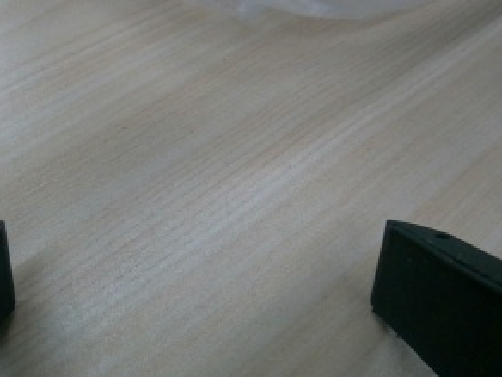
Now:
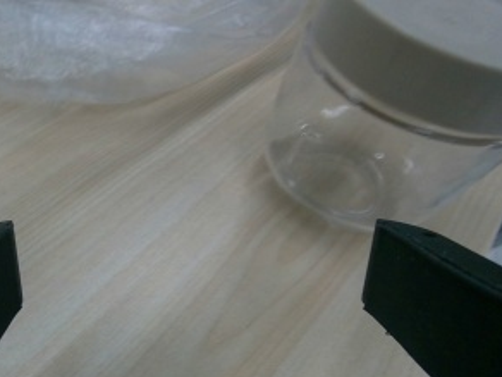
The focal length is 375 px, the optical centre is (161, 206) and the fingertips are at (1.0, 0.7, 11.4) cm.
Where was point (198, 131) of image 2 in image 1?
[449, 69]
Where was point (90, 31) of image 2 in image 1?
out of view
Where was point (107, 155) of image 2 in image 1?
[323, 93]
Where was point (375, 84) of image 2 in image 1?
out of view
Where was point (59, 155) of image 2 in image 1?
[258, 87]
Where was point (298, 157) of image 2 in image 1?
out of view
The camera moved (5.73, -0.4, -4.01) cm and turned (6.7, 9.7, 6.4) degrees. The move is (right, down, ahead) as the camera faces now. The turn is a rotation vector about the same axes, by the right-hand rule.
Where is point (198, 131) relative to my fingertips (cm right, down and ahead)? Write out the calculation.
Same point in image 1: (449, 69)
Lens distortion: small
With the camera's turn undone = (449, 69) rotated by (-6.7, -9.7, -6.4) degrees = (339, 104)
Disparity in x = 339 - 198 = 141 px
Pixels from centre = 339 - 161 = 178 px
Depth = (focal length * move right - pixels from centre * move ahead) / disparity = (375 * 5.73 - 178 * (-4.01)) / 141 = (2148.75 - (-713.78)) / 141 = 2862.53 / 141 = 20.3 cm
Right of the camera = (x - centre x) * depth / focal length = (198 - 161) * 20.3 / 375 = 2.0 cm
Down from the camera = (y - centre y) * depth / focal length = (131 - 206) * 20.3 / 375 = -4.1 cm
From the fingertips = (right, down, depth) - fingertips = (2.0, -4.1, 20.3) - (1.0, 0.7, 11.4) = (1.0, -4.8, 8.9) cm
Would the fingertips close on that exact spot? no
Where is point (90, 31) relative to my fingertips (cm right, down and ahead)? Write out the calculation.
Same point in image 1: out of view, so can't triangulate
Depth by eye ≈ 17.0 cm
Right of the camera = (x - centre x) * depth / focal length = (90 - 161) * 17.0 / 375 = -3.2 cm
Down from the camera = (y - centre y) * depth / focal length = (31 - 206) * 17.0 / 375 = -7.9 cm
From the fingertips = (right, down, depth) - fingertips = (-3.2, -7.9, 17.0) - (1.0, 0.7, 11.4) = (-4.2, -8.6, 5.6) cm
Would the fingertips close on that exact spot? no
